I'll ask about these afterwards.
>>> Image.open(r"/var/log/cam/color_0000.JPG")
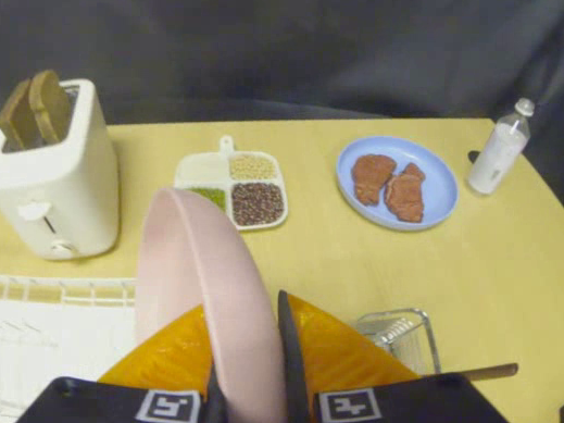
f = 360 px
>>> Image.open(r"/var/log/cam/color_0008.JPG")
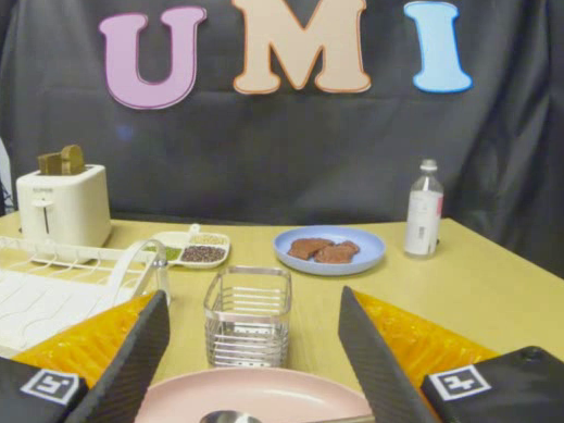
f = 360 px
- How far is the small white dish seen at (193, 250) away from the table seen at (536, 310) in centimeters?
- Around 56.2 centimetres
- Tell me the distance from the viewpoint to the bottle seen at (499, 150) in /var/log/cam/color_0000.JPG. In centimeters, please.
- Around 49.8 centimetres
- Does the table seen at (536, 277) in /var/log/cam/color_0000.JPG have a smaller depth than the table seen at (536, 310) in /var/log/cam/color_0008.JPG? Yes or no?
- No
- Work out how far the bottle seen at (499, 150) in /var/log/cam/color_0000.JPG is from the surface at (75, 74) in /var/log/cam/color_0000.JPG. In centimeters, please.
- Around 84.4 centimetres
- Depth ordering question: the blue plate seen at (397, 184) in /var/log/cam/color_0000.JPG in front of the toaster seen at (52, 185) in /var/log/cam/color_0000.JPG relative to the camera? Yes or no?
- No
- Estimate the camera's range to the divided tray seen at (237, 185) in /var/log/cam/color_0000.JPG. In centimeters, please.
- Around 51.7 centimetres
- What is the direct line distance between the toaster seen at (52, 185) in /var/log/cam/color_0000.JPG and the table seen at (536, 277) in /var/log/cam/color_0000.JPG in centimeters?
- Around 65.6 centimetres
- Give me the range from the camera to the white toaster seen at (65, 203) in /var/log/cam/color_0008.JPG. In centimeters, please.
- Around 48.0 centimetres
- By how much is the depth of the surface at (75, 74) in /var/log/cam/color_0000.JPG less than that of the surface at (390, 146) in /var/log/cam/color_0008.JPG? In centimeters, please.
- 33.2 centimetres
